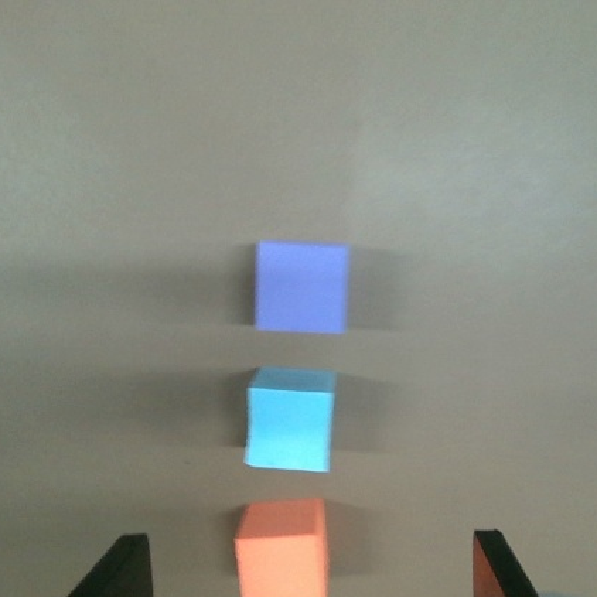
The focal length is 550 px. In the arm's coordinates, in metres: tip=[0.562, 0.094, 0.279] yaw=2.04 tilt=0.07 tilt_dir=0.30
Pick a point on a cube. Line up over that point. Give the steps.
Cube: pixel (303, 276)
Going straight down, the gripper lands at: (335, 352)
Error right in the image ≈ -0.019 m
Error up in the image ≈ 0.065 m
Image right, in the arm's axes = (cos(yaw), sin(yaw)) = (cos(2.04), sin(2.04)) = (-0.452, 0.892)
Image up, in the arm's axes = (-sin(yaw), cos(yaw)) = (-0.892, -0.452)
Move = error right * image right + error up * image up = -0.019 * (-0.452, 0.892) + 0.065 * (-0.892, -0.452) = (-0.049, -0.046) m
Target = tip + move = (0.562, 0.094) + (-0.049, -0.046) = (0.513, 0.048) m
Distance to move = sqrt((-0.049)^2 + (-0.046)^2) = 0.067 m
Lined up to begin with (within 0.02 m)? 0.067 >= 0.02, so no
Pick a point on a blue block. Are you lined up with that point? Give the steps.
Blue block: pixel (290, 399)
Going straight down, the gripper lands at: (335, 352)
Error right in the image ≈ -0.030 m
Error up in the image ≈ -0.021 m
Image right, in the arm's axes = (cos(yaw), sin(yaw)) = (cos(2.04), sin(2.04)) = (-0.452, 0.892)
Image up, in the arm's axes = (-sin(yaw), cos(yaw)) = (-0.892, -0.452)
Move = error right * image right + error up * image up = -0.030 * (-0.452, 0.892) + (-0.021) * (-0.892, -0.452) = (0.032, -0.017) m
Target = tip + move = (0.562, 0.094) + (0.032, -0.017) = (0.594, 0.077) m
Distance to move = sqrt(0.032^2 + (-0.017)^2) = 0.036 m
Lined up (within 0.02 m)? 0.036 >= 0.02, so no
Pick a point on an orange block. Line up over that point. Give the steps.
Orange block: pixel (280, 538)
Going straight down, the gripper lands at: (335, 352)
Error right in the image ≈ -0.041 m
Error up in the image ≈ -0.130 m
Image right, in the arm's axes = (cos(yaw), sin(yaw)) = (cos(2.04), sin(2.04)) = (-0.452, 0.892)
Image up, in the arm's axes = (-sin(yaw), cos(yaw)) = (-0.892, -0.452)
Move = error right * image right + error up * image up = -0.041 * (-0.452, 0.892) + (-0.130) * (-0.892, -0.452) = (0.134, 0.022) m
Target = tip + move = (0.562, 0.094) + (0.134, 0.022) = (0.696, 0.116) m
Distance to move = sqrt(0.134^2 + 0.022^2) = 0.136 m
Lined up to begin with (within 0.02 m)? 0.136 >= 0.02, so no
